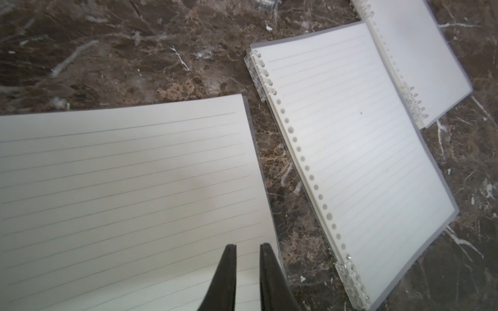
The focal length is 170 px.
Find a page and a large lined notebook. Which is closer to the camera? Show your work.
Page: at (419, 56), depth ≈ 25.5 cm
Large lined notebook: at (382, 201), depth ≈ 19.0 cm
Compare the depths: 19.0 < 25.5
Closer to the camera: large lined notebook
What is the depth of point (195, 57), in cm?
16.2
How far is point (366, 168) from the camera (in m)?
0.191
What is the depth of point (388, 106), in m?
0.220
